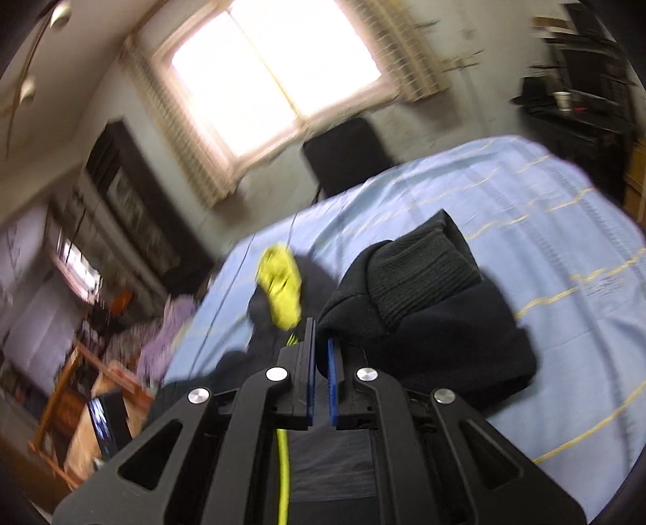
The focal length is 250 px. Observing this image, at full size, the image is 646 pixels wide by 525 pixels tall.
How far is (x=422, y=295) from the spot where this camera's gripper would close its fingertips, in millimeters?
57

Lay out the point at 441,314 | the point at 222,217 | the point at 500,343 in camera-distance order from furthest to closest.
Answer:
the point at 222,217, the point at 441,314, the point at 500,343

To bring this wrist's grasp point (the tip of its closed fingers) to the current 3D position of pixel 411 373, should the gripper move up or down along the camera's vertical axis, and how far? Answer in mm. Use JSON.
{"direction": "down", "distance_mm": 61}

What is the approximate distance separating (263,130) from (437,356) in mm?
1434

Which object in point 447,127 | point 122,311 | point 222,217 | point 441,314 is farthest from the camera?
point 122,311

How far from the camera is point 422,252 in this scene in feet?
0.338

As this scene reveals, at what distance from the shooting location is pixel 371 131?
1.134 m

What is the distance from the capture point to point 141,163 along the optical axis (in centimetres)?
128.5

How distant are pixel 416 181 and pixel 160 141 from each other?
1604 mm

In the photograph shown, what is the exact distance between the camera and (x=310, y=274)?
423mm

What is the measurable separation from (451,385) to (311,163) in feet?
4.245

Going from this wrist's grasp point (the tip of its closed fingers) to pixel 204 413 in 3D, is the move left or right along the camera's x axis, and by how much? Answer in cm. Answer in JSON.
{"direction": "left", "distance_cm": 3.5}

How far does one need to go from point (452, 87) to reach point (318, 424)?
145.5cm

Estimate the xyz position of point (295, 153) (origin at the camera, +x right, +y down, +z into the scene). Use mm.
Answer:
(-144, -623, 1297)

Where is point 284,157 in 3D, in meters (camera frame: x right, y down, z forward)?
(-0.208, -0.612, 1.318)

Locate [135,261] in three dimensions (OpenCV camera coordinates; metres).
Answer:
(-1.616, -0.023, 1.723)

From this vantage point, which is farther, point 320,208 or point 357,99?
point 357,99

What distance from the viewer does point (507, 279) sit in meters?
0.227

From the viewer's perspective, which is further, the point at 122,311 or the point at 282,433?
the point at 122,311

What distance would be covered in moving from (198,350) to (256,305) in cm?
17.7

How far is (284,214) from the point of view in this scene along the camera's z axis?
4.976ft

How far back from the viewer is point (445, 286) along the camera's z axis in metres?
0.096

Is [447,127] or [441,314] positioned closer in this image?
[441,314]

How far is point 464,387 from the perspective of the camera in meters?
0.164

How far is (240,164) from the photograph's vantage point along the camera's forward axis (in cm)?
141.0

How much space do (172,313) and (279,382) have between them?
1.689 metres

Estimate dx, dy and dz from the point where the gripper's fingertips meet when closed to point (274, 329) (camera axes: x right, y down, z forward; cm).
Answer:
(-7.0, 6.1, 23.2)
